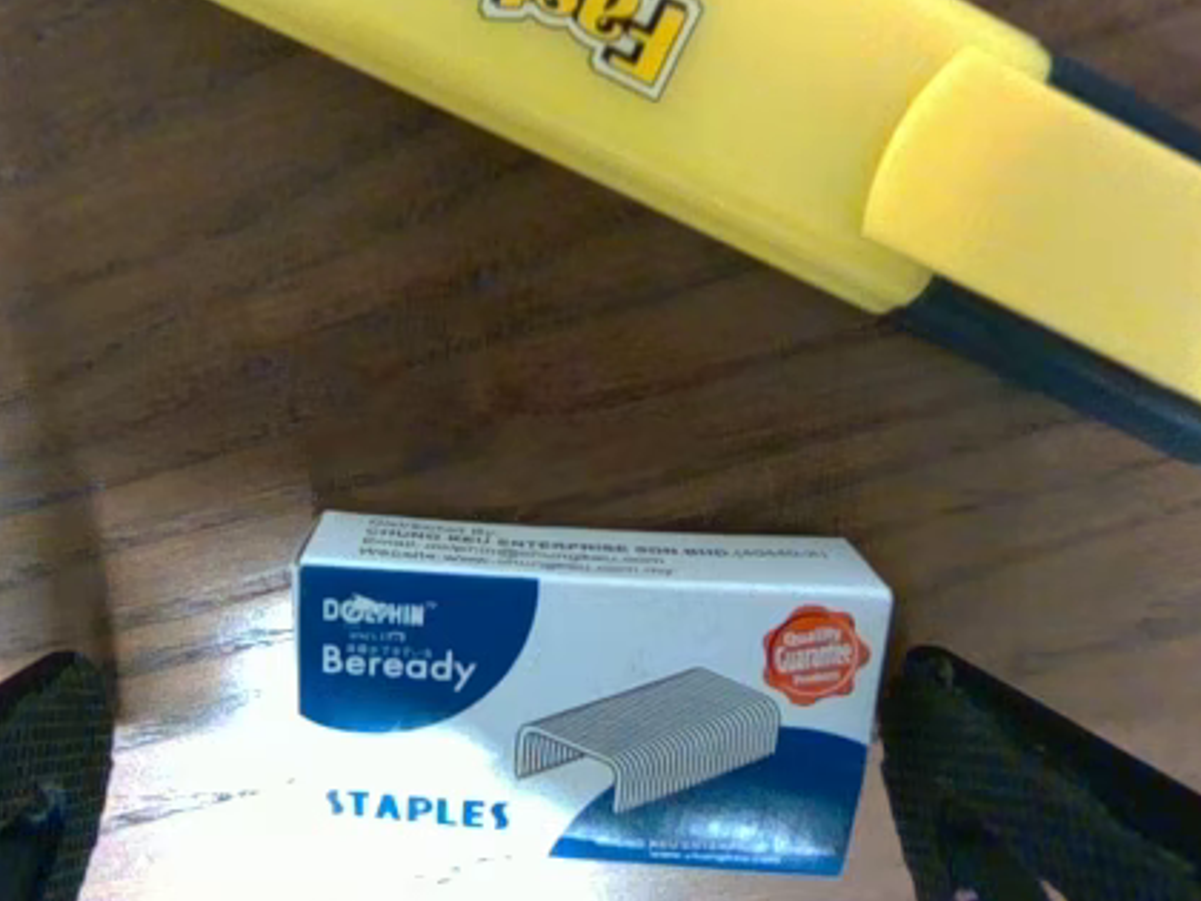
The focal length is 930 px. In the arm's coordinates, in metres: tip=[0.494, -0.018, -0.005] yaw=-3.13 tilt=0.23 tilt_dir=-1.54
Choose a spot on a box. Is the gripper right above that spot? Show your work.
Box: at (587, 693)
Going straight down, the gripper lands at: (484, 725)
Error right in the picture ~ 0.009 m
Error up in the picture ~ 0.010 m
Picture right, in the arm's axes = (cos(yaw), sin(yaw)) = (cos(-3.13), sin(-3.13)) = (-1.000, -0.012)
Picture up, in the arm's axes = (-sin(yaw), cos(yaw)) = (0.012, -1.000)
Move = error right * picture right + error up * picture up = 0.009 * (-1.000, -0.012) + 0.010 * (0.012, -1.000) = (-0.009, -0.010) m
Target = tip + move = (0.494, -0.018) + (-0.009, -0.010) = (0.485, -0.028) m
Length of the move = sqrt((-0.009)**2 + (-0.010)**2) = 0.013 m
Lined up (within 0.02 m)? 0.013 < 0.02, so yes
